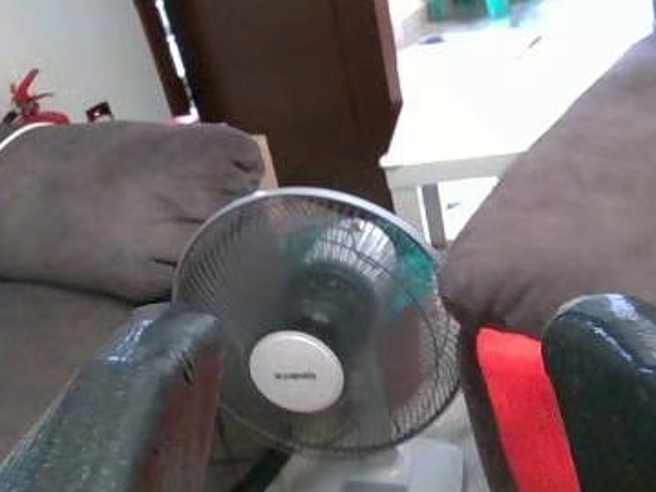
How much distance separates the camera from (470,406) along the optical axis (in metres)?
0.730

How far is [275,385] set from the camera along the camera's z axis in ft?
2.580

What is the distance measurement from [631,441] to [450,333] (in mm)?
728

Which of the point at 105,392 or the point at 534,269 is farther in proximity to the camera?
the point at 534,269

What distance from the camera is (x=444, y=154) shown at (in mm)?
1279

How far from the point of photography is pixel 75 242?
925mm

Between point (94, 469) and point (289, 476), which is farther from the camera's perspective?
point (289, 476)

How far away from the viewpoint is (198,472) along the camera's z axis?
0.086 metres

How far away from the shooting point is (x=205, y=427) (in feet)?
0.300

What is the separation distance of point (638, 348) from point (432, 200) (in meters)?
1.280

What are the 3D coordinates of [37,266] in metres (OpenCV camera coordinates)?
(-0.380, 0.026, 0.967)

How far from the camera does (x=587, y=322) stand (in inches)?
3.61

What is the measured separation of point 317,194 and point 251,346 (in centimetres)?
17.6

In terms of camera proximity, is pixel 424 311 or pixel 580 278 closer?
pixel 580 278

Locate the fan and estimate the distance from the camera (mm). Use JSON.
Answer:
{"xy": [311, 324], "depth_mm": 804}

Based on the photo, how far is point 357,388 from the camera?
80.5cm

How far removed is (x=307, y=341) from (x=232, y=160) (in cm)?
30.6

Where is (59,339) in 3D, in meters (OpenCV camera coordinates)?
(-0.316, 0.109, 0.866)
